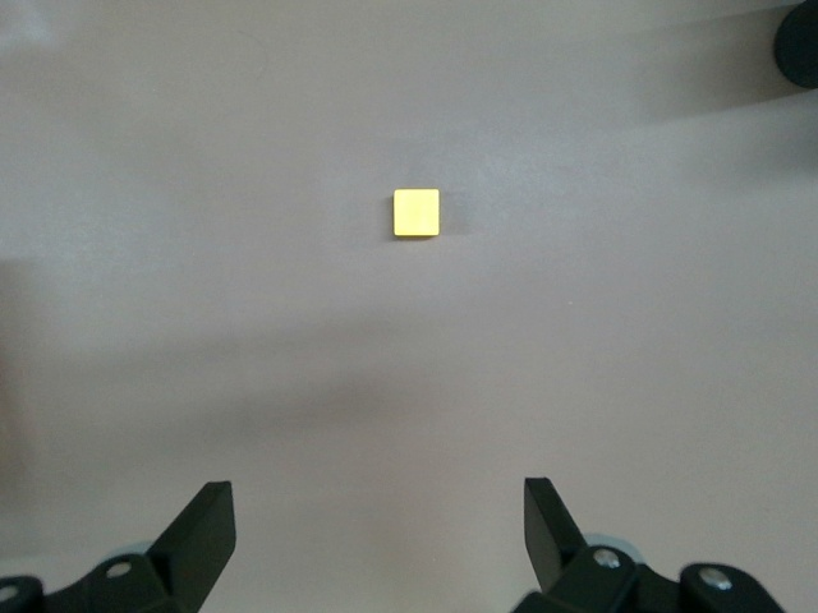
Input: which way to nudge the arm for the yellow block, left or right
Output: Right
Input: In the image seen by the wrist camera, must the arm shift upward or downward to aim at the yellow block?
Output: Up
